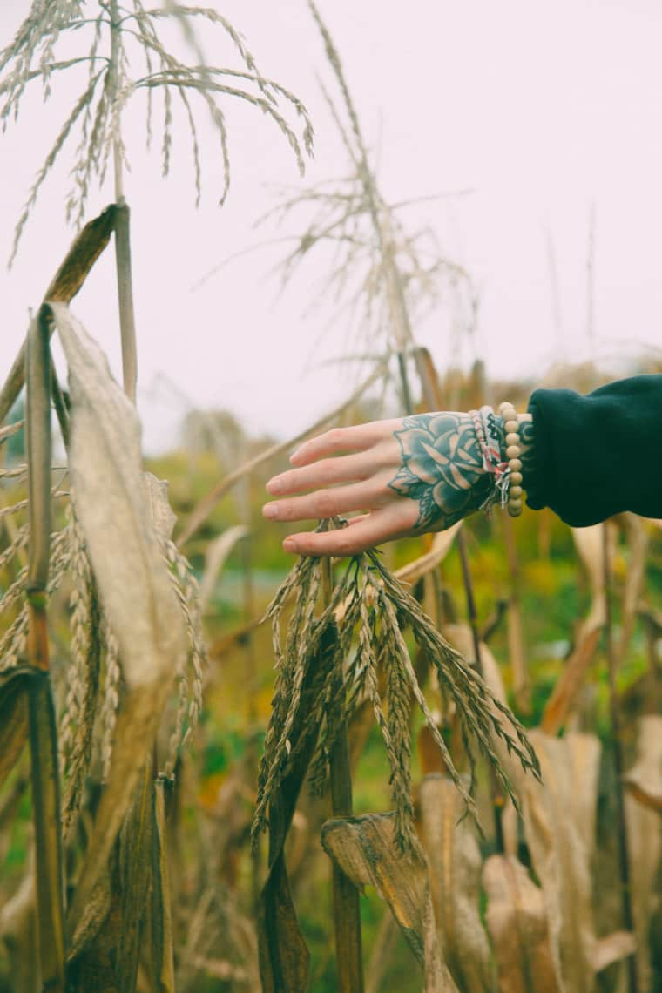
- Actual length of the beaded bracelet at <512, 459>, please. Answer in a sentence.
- Physically, the beaded bracelet at <512, 459> is about 7.4 centimeters in length.
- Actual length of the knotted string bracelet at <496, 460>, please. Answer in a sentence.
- Physically, the knotted string bracelet at <496, 460> is about 7.2 centimeters in length.
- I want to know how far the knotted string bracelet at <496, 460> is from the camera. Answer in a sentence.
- In this image, the depth of the knotted string bracelet at <496, 460> is roughly 69.7 centimeters.
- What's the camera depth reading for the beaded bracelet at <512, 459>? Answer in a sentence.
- In camera coordinates, the beaded bracelet at <512, 459> has a depth of 70.5 centimeters.
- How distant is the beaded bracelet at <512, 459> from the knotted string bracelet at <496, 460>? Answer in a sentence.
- The distance of the knotted string bracelet at <496, 460> from the beaded bracelet at <512, 459> is about 1.4 centimeters.
